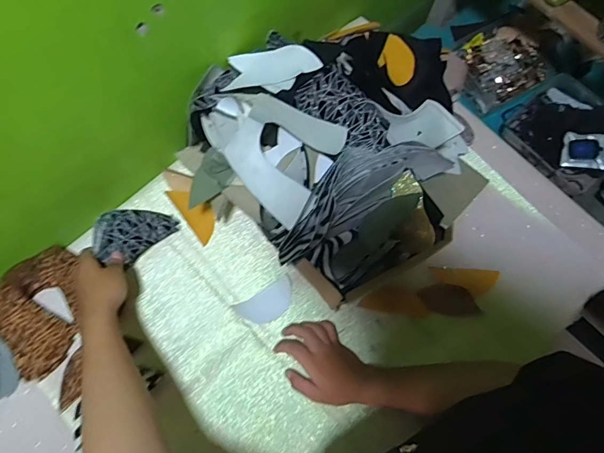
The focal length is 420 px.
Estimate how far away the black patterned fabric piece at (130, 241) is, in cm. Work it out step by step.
Opposite edges: (92, 230), (178, 230)
Real span ≈ 12.4 cm
Span in the image = 178 - 92 = 86 px
Distance = focal length · real span / span in the image = 420 · 12.4 / 86 = 60.6 cm
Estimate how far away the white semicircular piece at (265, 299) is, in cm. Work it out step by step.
Opposite edges: (237, 314), (291, 282)
Real span ≈ 9.4 cm
Span in the image = √((291 - 237)² + (314 - 282)²) = 63 px
Distance = focal length · real span / span in the image = 420 · 9.4 / 63 = 62.7 cm
